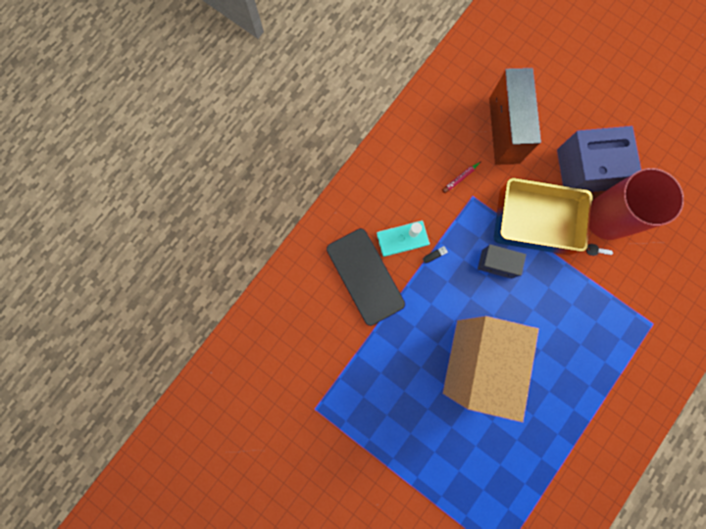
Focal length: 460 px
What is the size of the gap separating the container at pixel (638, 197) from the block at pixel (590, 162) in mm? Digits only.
6

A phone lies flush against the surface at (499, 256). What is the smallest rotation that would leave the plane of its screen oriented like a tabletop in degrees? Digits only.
0

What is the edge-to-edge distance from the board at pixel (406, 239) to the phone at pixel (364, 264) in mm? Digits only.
6

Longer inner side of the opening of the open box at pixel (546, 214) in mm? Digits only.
135

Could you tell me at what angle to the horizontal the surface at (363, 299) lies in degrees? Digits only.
0

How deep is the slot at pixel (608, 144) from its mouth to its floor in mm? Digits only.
14

